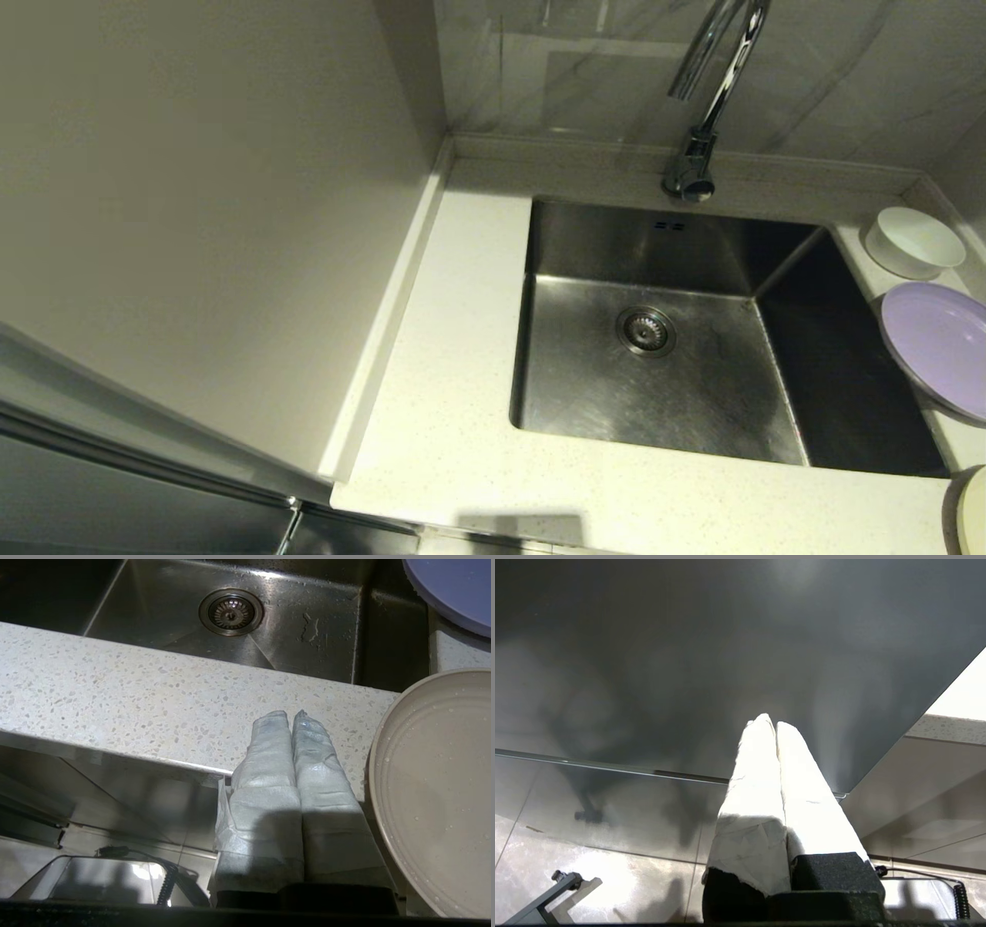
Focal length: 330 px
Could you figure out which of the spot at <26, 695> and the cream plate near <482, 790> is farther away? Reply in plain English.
The spot at <26, 695> is deeper.
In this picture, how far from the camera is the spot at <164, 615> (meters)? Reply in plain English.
Roughly 0.587 m.
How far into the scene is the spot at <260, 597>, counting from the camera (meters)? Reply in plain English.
It's roughly 0.601 m from the lens.
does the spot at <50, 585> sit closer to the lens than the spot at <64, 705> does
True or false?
False
